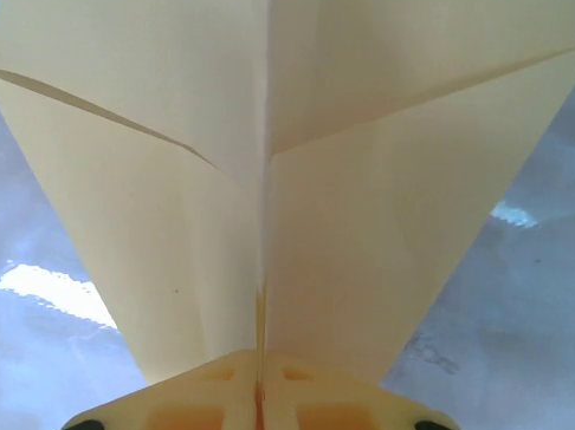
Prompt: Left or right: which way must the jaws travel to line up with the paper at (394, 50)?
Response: Right

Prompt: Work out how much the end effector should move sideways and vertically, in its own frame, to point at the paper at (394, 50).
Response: Right 26 mm; up 59 mm

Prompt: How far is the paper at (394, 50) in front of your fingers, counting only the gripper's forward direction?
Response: 26 mm

